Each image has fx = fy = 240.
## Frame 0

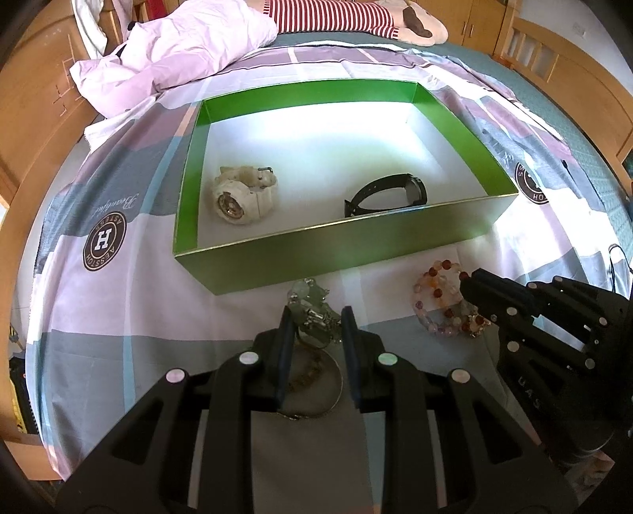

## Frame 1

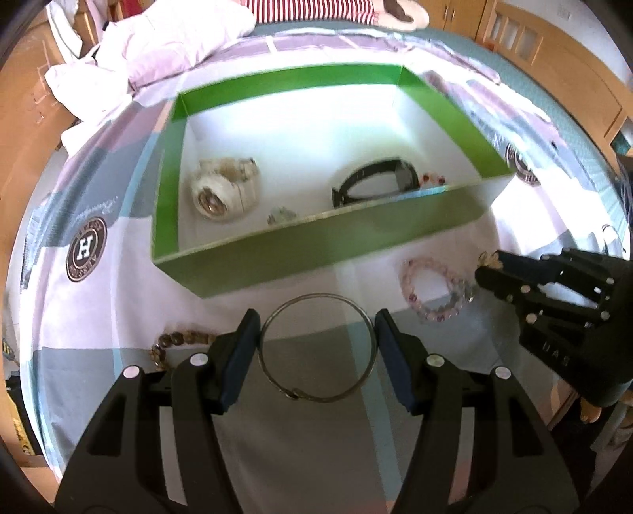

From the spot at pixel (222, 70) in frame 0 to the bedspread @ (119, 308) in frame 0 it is 55.4 cm.
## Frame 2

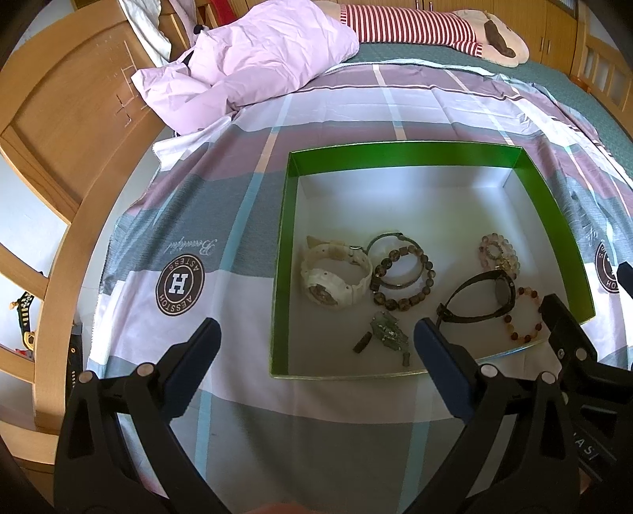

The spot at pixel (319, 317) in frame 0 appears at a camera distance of 11.3 cm.
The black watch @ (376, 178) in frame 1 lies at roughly 22.8 cm from the camera.
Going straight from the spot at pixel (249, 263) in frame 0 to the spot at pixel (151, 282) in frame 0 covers 11.8 cm.
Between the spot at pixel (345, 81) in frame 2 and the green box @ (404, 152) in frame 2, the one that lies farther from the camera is the spot at pixel (345, 81) in frame 2.
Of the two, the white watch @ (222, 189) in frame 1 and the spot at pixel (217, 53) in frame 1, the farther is the spot at pixel (217, 53) in frame 1.
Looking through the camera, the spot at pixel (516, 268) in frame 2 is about 19.7 cm away.
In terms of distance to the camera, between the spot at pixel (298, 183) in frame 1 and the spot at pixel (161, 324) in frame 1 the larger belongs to the spot at pixel (298, 183) in frame 1.
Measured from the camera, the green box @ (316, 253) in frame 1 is 16.0 cm away.
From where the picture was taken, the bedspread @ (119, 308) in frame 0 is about 17.3 cm away.
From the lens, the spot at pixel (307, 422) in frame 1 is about 13.7 cm away.
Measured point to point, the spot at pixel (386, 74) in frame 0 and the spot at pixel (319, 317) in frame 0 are 54.2 cm apart.
